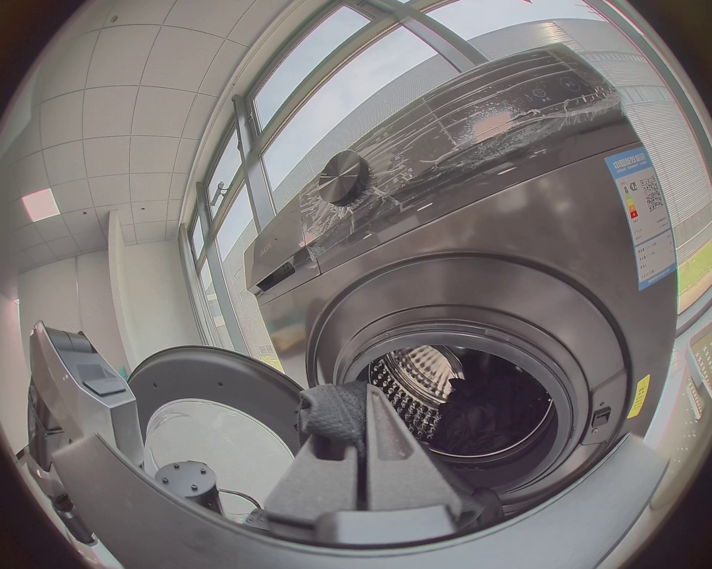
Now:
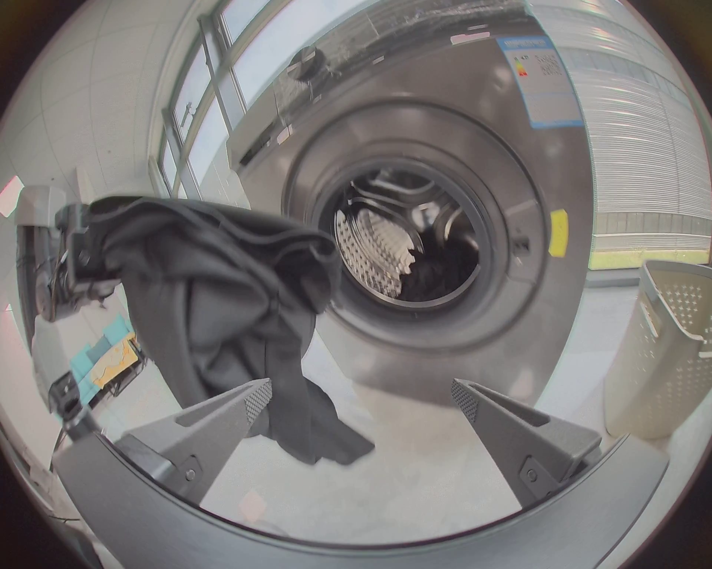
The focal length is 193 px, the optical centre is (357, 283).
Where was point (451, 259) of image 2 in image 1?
[501, 392]
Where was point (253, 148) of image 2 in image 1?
[274, 274]
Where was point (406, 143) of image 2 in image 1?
[488, 314]
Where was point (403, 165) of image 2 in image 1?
[481, 345]
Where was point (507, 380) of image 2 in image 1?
out of view
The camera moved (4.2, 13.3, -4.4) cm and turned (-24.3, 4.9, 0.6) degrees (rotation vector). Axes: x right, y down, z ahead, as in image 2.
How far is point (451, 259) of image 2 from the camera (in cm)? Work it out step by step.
Same point in image 1: (501, 392)
Lens distortion: too large to triangulate
Estimated depth ≈ 43.4 cm
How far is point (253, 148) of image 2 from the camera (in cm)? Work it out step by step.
Same point in image 1: (274, 274)
Lens distortion: too large to triangulate
Estimated depth ≈ 29.8 cm
